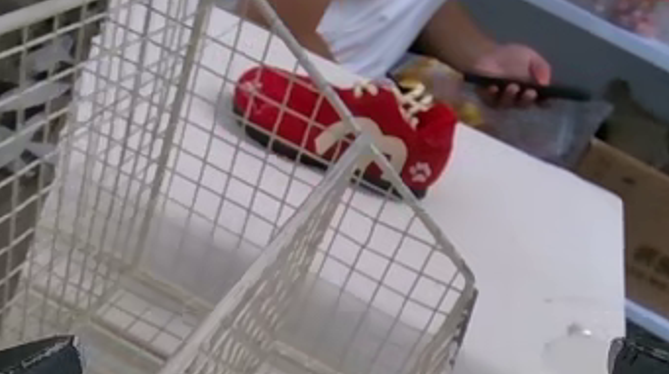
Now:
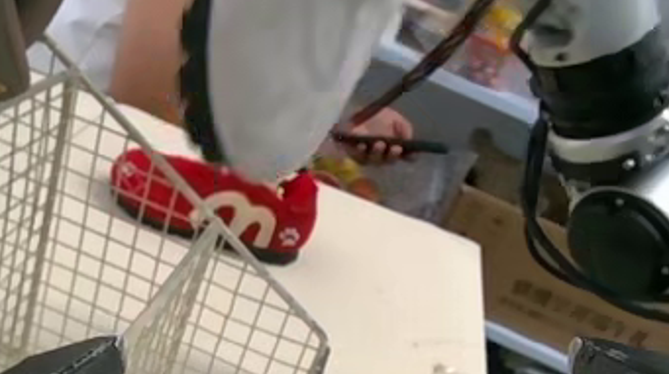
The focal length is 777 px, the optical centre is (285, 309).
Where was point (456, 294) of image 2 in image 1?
[596, 249]
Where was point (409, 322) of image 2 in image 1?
[544, 274]
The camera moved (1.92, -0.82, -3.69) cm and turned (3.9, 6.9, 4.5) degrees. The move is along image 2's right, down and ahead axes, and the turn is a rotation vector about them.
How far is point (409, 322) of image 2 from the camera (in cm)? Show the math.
In image 1: (544, 274)
Lens distortion: small
Without the rotation = (544, 274) rotated by (-3.9, -6.9, -4.5) degrees = (442, 311)
Disparity in x = 442 - 409 = 33 px
Pixels from centre = 442 - 285 = 157 px
Depth = (focal length * move right - pixels from centre * move ahead) / disparity = (777 * 1.92 - 157 * (-3.69)) / 33 = (1491.84 - (-579.33)) / 33 = 2071.17 / 33 = 62.8 cm
